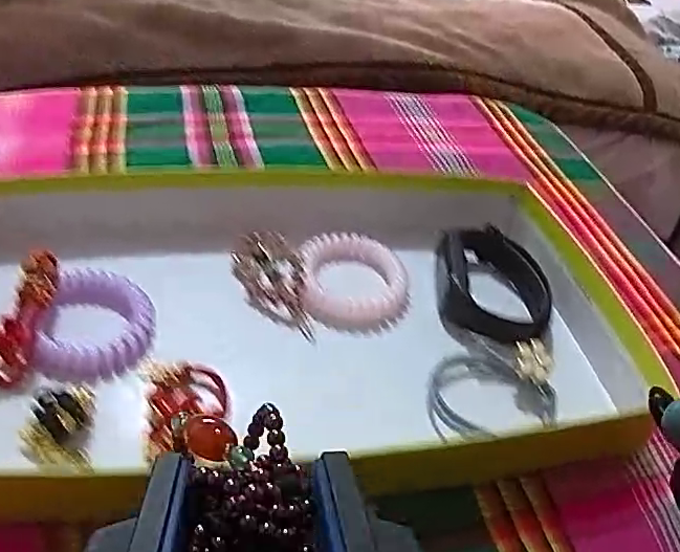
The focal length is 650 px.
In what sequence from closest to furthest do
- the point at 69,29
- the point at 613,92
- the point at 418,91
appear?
the point at 69,29 → the point at 418,91 → the point at 613,92

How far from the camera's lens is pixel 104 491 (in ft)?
0.54

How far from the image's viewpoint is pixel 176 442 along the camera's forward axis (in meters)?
0.20

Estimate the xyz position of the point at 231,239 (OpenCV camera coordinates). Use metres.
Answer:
(-0.050, -0.017, 0.293)

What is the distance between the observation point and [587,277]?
0.938 ft

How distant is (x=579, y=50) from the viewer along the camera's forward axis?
35.00 inches

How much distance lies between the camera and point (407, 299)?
286mm

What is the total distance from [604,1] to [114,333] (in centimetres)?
126.5

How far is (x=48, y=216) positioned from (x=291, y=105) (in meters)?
0.20

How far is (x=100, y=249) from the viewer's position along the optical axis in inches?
10.77

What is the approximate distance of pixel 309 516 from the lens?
0.11m

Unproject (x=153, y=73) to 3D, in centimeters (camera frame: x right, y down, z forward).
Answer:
(-19.9, -22.3, 65.9)

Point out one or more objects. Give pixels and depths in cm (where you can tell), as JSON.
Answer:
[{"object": "dark garnet bead bracelet", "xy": [248, 531]}, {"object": "yellow-rimmed tray", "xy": [75, 500], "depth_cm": 16.6}]

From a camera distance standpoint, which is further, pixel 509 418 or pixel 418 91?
pixel 418 91

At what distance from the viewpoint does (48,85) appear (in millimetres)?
623

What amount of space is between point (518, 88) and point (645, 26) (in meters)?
0.59

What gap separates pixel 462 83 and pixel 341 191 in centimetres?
53.5

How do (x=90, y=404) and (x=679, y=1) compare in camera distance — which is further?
(x=679, y=1)
